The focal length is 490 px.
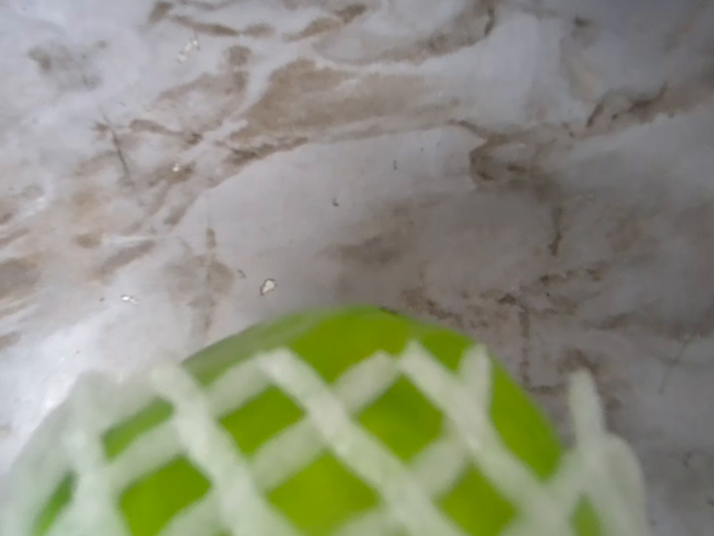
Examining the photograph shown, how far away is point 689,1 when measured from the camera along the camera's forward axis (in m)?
0.121

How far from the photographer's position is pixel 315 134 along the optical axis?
121mm

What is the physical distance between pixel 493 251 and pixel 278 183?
55mm

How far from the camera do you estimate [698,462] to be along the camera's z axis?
12.2 centimetres

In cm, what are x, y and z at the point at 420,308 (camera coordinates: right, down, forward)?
(1.5, 0.9, 12.1)

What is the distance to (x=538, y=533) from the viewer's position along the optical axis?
7.3 centimetres

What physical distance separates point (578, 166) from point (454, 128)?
3.0 centimetres

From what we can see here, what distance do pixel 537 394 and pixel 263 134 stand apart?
0.089 m

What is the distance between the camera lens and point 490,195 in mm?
121

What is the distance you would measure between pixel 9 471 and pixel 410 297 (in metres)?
0.114

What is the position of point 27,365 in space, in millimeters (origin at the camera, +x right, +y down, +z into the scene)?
(-87, 24, 122)

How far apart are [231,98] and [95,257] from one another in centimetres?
5.2

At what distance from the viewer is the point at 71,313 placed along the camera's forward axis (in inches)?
4.78

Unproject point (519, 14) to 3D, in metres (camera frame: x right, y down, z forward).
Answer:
(0.037, -0.055, 0.121)

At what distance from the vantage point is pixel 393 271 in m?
0.121

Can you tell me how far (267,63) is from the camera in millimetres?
121

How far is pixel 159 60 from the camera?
12.1 centimetres

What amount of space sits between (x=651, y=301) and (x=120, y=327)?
0.427 ft
